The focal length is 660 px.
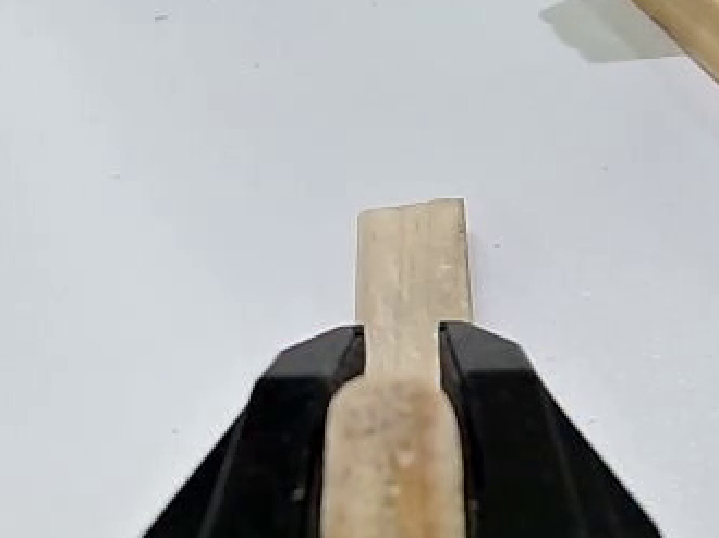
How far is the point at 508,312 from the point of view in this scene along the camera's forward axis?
0.213 m

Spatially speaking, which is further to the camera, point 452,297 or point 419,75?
point 419,75

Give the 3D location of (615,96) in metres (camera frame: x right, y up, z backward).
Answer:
(0.104, 0.070, -0.263)

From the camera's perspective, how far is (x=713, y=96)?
25.4cm

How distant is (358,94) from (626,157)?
11.5cm

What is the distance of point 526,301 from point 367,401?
0.503 ft

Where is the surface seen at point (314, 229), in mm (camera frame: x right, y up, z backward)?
(-16, 14, -250)

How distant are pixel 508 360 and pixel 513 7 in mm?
270

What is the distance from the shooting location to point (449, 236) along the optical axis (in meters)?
0.180

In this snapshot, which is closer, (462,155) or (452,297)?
(452,297)

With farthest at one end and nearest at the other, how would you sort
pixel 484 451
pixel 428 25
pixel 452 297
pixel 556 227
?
pixel 428 25 → pixel 556 227 → pixel 452 297 → pixel 484 451

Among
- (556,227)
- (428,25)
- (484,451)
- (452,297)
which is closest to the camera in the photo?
(484,451)

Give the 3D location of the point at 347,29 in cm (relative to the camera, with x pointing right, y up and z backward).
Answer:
(-0.4, 10.8, -31.5)

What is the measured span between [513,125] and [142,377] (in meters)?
0.166

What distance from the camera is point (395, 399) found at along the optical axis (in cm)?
7.0

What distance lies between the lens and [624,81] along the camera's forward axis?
0.878 ft

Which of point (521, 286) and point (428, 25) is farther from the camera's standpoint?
point (428, 25)

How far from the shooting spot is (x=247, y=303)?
236 millimetres

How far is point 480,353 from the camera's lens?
8.0 centimetres

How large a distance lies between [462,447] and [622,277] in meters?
0.165

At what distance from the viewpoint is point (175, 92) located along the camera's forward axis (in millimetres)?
307

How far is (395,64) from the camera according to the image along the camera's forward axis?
297 mm
